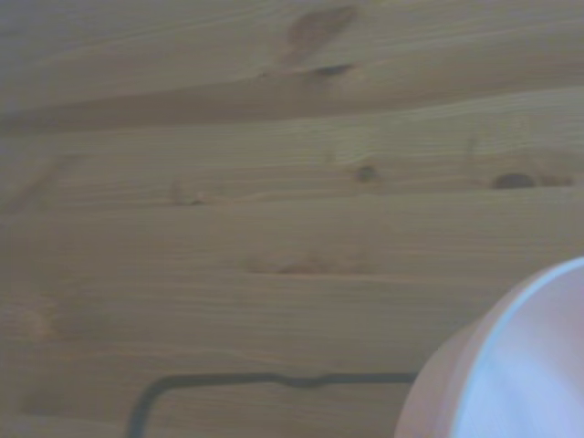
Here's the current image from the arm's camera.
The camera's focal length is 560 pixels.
the point at x=106, y=136 distance to camera: 424 mm
the point at x=305, y=152 distance to camera: 351 mm
the point at x=338, y=325 distance to camera: 301 mm
the point at x=528, y=130 distance to camera: 301 mm
the point at x=271, y=131 distance to camera: 367 mm
the point at x=207, y=403 distance to camera: 312 mm
viewer distance to the point at x=484, y=270: 283 mm
